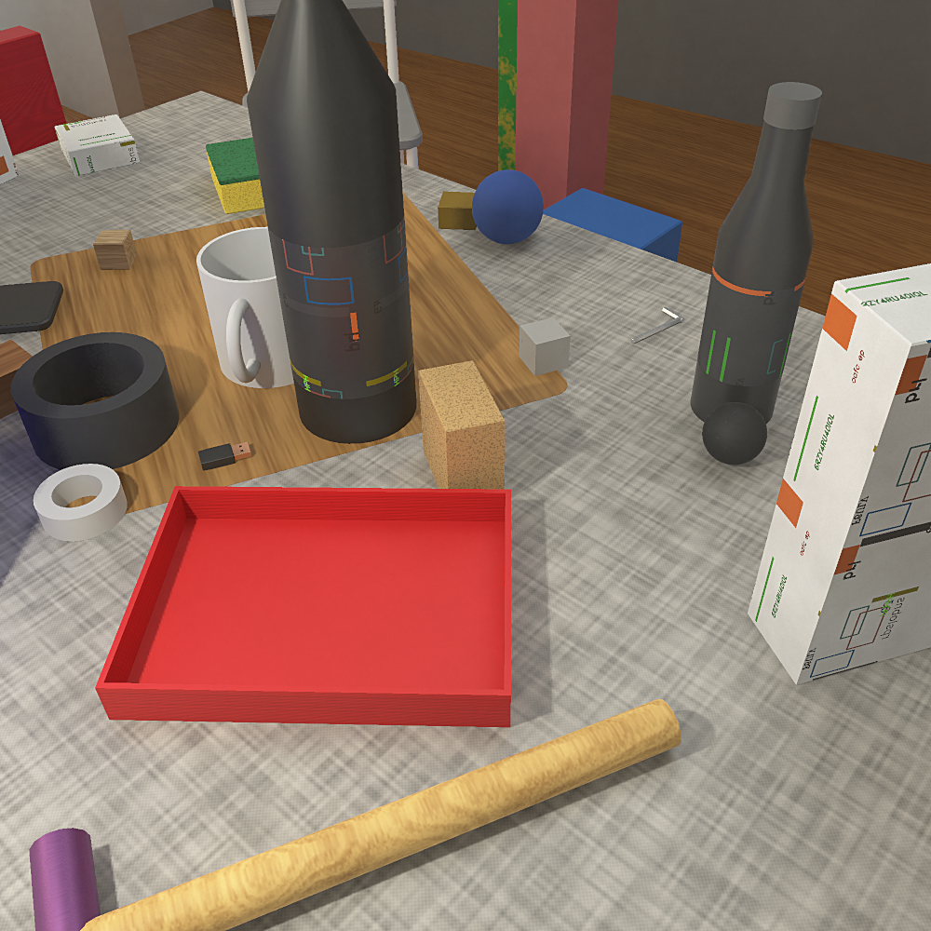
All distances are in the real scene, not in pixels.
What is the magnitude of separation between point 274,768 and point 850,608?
30.5cm

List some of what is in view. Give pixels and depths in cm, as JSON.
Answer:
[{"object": "cube", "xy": [114, 249], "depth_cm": 87.0}, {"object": "block", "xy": [456, 210], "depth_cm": 91.9}]

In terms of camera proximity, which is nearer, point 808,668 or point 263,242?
point 808,668

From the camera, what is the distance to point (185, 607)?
56.9 centimetres

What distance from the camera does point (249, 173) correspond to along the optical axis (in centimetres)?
95.1

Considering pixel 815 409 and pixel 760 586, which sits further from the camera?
pixel 760 586

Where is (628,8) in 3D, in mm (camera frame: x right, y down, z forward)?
(606, -1693, 3556)

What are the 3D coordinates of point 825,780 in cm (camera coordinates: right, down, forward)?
(18.0, 15.7, 47.8)

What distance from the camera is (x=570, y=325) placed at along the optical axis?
0.799 m

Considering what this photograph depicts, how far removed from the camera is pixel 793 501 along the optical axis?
0.485m

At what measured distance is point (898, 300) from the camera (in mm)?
402

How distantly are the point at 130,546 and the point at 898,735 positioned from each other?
1.515ft

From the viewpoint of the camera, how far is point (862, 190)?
309.5 centimetres

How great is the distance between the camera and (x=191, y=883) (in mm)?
421

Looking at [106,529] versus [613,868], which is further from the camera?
[106,529]

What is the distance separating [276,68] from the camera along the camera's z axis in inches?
21.02

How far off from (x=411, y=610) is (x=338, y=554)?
0.067 metres

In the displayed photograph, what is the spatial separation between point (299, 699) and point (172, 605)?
121 millimetres
